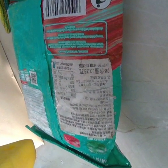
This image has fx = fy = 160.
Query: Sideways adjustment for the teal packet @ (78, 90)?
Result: Looks like 17 millimeters left.
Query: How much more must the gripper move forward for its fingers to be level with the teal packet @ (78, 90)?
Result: The teal packet @ (78, 90) is 30 millimeters ahead.
